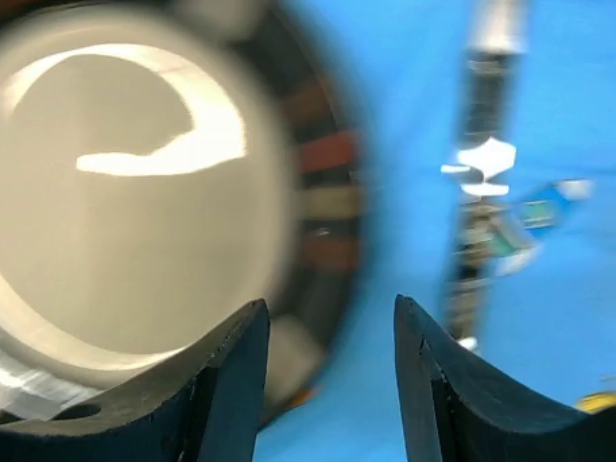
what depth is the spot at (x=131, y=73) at 0.22 m
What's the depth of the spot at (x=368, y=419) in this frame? 0.22 m
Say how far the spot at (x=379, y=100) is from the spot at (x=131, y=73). 0.10 m
